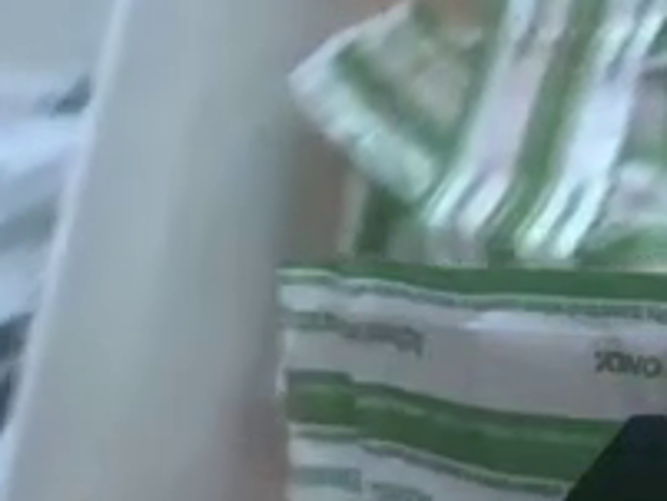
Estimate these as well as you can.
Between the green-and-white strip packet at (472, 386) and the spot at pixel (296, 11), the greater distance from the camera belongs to the spot at pixel (296, 11).
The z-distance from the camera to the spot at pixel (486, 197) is twenty-one centimetres.
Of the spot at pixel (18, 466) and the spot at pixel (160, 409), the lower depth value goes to the spot at pixel (18, 466).
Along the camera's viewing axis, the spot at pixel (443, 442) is thirteen centimetres out.
